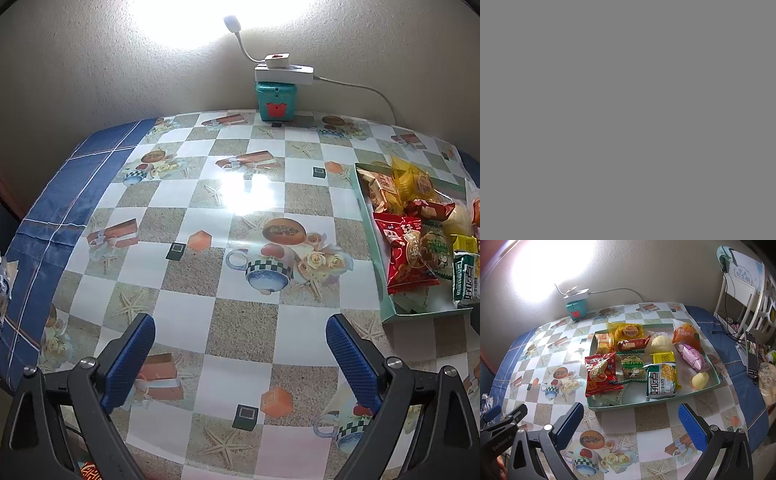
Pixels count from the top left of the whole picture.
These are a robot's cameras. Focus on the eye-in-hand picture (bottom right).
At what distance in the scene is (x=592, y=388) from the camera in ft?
0.676

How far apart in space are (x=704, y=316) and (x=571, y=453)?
0.702 meters

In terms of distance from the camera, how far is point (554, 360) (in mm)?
315

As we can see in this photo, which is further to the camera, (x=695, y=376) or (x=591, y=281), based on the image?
(x=591, y=281)

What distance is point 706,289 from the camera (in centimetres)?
39.5

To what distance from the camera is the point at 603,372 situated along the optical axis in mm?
215

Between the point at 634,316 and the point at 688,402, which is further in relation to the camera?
the point at 634,316

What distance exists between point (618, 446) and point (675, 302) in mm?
605

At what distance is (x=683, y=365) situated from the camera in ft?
0.888

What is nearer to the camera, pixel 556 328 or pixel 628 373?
pixel 628 373

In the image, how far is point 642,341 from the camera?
0.265 metres

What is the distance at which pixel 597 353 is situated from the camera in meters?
0.261

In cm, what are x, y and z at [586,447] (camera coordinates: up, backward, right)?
(-15.3, -17.5, -8.5)

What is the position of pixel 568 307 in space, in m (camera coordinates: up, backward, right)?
(0.273, -0.384, -0.264)

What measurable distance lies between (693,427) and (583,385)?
248 mm

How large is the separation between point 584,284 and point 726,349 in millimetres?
645

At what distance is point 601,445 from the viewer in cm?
17.9
